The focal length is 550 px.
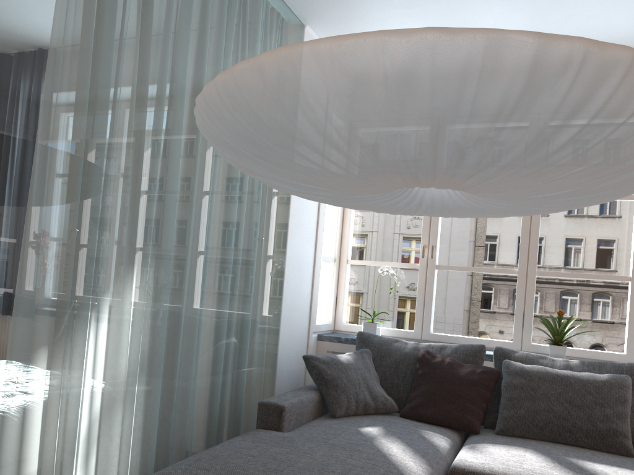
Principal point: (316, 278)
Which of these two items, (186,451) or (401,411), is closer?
(186,451)

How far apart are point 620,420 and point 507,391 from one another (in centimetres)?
55

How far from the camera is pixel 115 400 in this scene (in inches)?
83.8

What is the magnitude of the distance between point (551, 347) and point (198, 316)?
226 centimetres

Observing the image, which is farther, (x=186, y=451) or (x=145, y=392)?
(x=186, y=451)

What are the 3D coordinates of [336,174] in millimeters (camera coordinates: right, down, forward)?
(51, -275, 1441)

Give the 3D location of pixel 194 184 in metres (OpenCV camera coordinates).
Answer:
(-0.56, -0.43, 2.50)

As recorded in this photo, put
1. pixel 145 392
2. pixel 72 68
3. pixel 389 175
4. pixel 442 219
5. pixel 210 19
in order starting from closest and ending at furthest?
pixel 389 175, pixel 72 68, pixel 145 392, pixel 210 19, pixel 442 219

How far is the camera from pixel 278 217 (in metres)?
3.29

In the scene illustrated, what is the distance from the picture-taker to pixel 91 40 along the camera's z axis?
1898 millimetres

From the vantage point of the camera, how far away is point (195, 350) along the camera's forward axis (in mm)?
2601

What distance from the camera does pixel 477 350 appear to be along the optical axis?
3306mm

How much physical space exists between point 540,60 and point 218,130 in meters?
0.82

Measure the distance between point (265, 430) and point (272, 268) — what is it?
1.00 metres

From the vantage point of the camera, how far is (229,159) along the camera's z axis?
1.67 m

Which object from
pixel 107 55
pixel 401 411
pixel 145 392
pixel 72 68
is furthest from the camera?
pixel 401 411

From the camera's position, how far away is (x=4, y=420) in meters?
1.69

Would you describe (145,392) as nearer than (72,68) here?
No

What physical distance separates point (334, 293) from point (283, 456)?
2.09 m

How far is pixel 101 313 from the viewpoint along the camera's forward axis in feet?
6.65

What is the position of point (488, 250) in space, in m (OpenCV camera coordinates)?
(18.38, -2.98, 58.58)

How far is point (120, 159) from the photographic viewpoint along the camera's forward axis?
6.77 feet

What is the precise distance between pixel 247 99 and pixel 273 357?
90.9 inches
